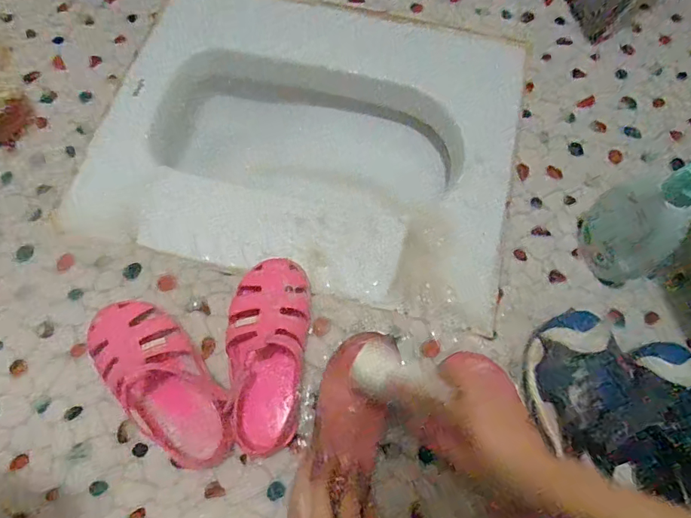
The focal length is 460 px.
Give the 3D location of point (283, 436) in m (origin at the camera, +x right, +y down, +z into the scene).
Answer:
(-0.059, 0.171, 0.451)

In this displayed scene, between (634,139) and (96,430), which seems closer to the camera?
(96,430)

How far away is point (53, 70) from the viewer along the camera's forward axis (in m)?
0.614

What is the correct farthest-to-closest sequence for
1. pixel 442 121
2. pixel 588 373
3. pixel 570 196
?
pixel 442 121 > pixel 570 196 > pixel 588 373

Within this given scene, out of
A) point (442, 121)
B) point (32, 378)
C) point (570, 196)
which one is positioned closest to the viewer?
point (32, 378)

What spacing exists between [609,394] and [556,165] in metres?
0.282

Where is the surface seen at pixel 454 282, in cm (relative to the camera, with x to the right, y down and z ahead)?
(12.3, 2.7, 51.7)

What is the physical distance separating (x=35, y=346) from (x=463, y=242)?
1.560 feet

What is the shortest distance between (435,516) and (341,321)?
0.688 feet

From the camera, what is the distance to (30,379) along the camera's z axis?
485 mm

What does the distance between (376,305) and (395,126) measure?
0.868 feet

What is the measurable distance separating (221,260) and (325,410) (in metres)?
0.199

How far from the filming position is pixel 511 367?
48.0 centimetres

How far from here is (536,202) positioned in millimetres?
550

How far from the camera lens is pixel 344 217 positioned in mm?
573

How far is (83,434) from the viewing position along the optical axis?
1.516ft

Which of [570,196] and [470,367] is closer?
[470,367]

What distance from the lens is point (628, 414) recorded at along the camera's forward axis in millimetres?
421

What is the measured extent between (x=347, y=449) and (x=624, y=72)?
1.920 feet

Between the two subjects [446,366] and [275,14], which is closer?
[446,366]

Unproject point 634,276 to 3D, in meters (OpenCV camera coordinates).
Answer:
(0.316, 0.019, 0.499)

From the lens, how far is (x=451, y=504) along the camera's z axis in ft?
1.449

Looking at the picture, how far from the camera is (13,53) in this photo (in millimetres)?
611
